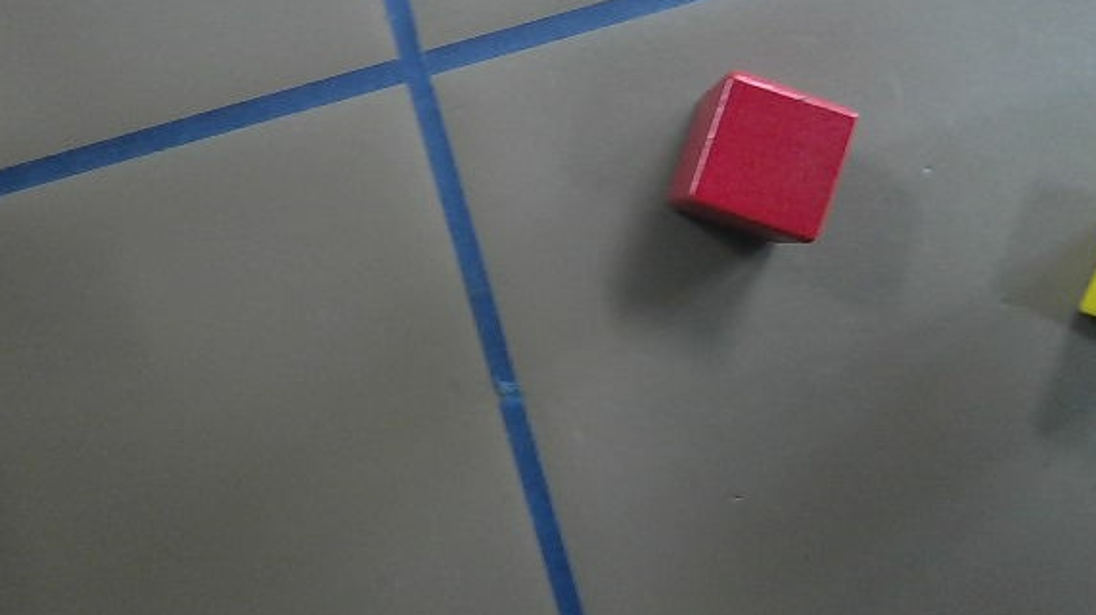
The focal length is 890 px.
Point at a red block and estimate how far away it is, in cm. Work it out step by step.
Position in the image: (765, 150)
Endpoints: (739, 227), (786, 87)
Size in pixels = √((786 - 739)² + (227 - 87)²) = 148 px
Physical size ≈ 5.1 cm
Depth = focal length · physical size / size in pixels = 890 · 5.1 / 148 = 30.7 cm
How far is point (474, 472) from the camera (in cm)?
35.3
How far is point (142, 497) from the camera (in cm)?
34.5
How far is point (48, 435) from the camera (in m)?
0.34
